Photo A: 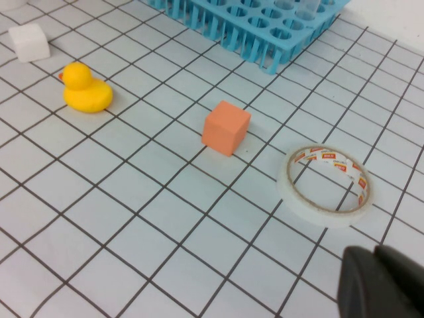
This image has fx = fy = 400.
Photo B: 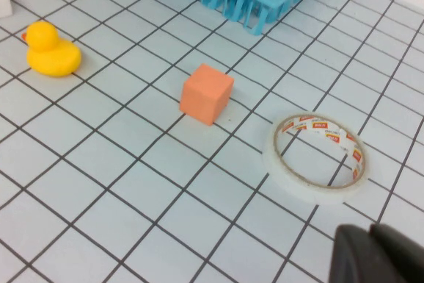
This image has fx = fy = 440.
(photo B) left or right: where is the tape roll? Right
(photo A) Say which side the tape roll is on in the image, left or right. Right
